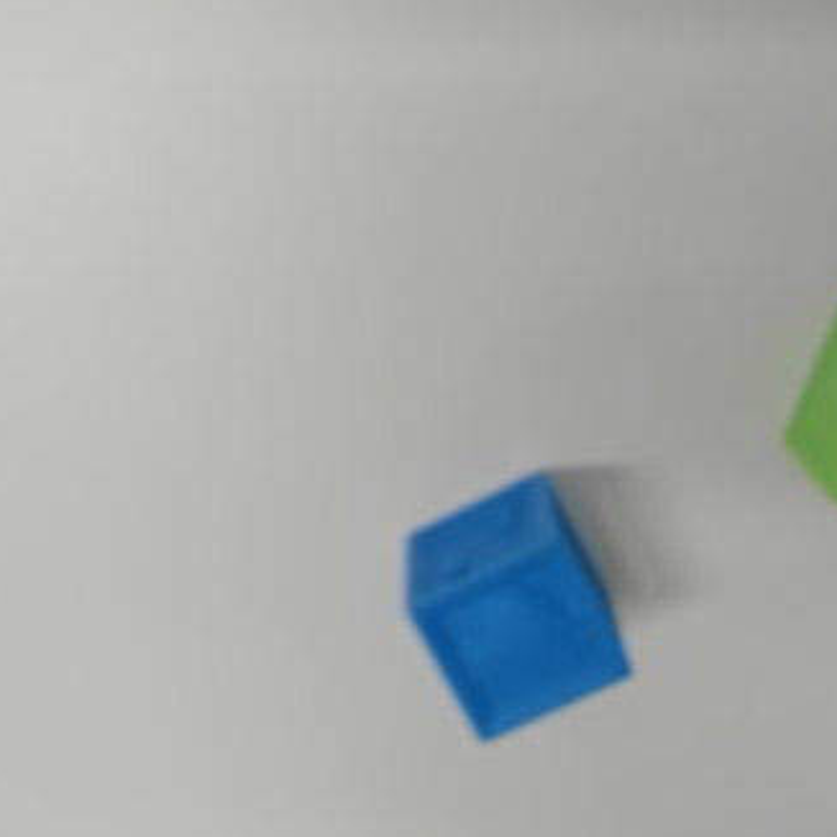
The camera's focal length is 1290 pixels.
Query: Grasp planning: width of the blue cube at [510, 602]?
Result: 57 millimetres.
Query: how far away is the blue cube at [510, 602] from the camera in this shot
Result: 404 millimetres.
